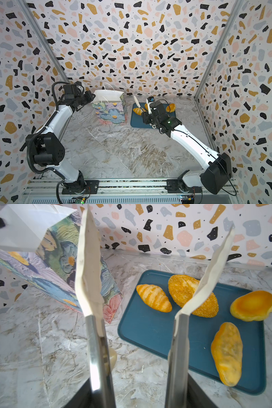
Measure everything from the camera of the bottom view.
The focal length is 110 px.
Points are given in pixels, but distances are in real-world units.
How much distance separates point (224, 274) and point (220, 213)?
0.177 metres

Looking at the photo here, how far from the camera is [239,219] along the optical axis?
321mm

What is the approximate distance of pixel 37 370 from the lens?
37.0 centimetres

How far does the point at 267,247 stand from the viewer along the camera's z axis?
0.351 m

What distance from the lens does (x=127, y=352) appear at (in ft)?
1.111

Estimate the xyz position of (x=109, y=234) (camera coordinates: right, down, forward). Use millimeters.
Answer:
(-120, -307, 529)

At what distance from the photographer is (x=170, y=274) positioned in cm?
42.4

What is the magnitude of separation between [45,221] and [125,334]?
331 millimetres

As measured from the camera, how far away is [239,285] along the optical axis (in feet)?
1.196

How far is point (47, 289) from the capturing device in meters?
0.277

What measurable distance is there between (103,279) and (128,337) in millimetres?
176

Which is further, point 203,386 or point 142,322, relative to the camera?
point 142,322

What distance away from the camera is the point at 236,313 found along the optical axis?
0.961 feet

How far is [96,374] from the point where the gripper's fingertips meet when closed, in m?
0.043

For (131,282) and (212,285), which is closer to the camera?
(212,285)

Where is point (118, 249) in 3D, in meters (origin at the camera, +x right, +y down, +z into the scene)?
(-0.085, -0.269, 0.580)

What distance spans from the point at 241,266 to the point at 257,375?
1.108 ft

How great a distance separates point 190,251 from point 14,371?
736 millimetres

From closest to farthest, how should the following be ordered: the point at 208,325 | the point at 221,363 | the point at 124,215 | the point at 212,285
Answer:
the point at 212,285, the point at 221,363, the point at 208,325, the point at 124,215

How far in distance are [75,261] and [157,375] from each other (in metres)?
0.318

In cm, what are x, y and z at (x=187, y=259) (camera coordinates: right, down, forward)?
(21.6, -17.9, 46.7)

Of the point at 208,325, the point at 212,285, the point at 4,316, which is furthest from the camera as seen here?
the point at 4,316

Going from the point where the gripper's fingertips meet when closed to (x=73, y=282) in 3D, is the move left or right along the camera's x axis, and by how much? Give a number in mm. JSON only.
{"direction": "left", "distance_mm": 123}

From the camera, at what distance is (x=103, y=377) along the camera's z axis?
0.063m

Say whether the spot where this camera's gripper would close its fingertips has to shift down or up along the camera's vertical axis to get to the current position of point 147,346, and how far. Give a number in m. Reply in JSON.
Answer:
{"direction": "down", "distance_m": 0.061}

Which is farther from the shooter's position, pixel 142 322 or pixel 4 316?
pixel 4 316

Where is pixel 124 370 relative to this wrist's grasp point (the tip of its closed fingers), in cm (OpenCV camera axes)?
(-3.3, 11.6, 22.6)
